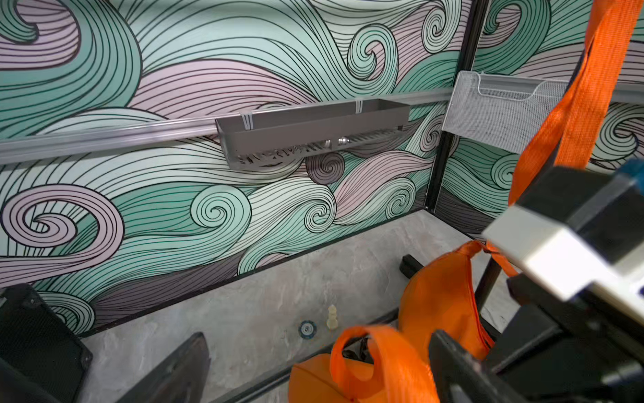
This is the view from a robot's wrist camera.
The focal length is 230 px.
[INFO] closest between the blue poker chip @ column 307, row 329 and point column 205, row 369: Point column 205, row 369.
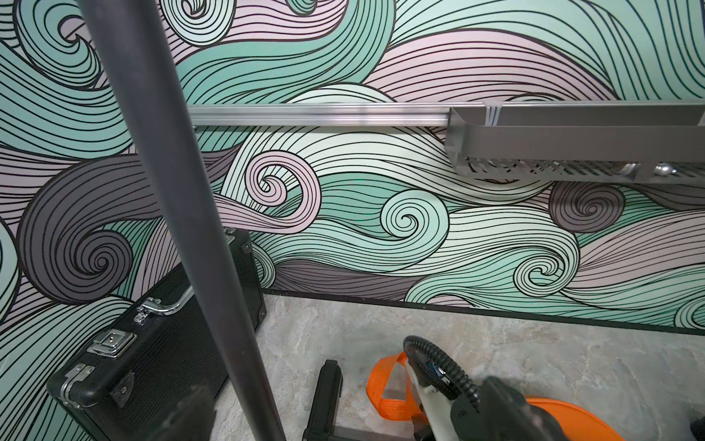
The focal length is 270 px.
[INFO] closest between point column 455, row 235 and the aluminium track @ column 319, row 115: The aluminium track @ column 319, row 115.
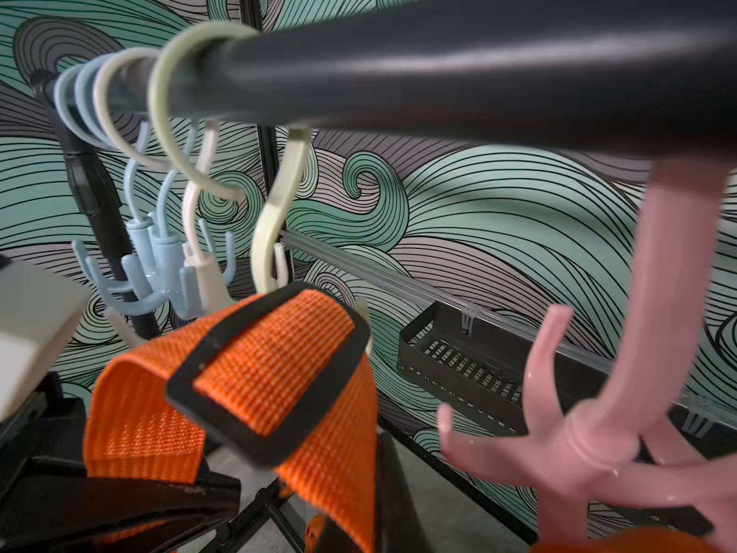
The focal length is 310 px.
[INFO] closest between point column 85, row 36 and point column 17, row 280: Point column 17, row 280.
